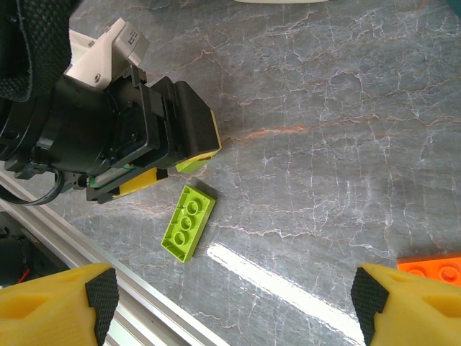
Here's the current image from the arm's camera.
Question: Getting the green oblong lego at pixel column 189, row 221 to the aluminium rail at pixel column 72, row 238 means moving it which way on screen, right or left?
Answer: left

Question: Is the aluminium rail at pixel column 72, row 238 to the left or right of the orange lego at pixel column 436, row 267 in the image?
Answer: left

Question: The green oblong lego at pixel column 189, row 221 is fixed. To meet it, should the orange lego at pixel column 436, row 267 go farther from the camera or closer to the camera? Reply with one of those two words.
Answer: farther

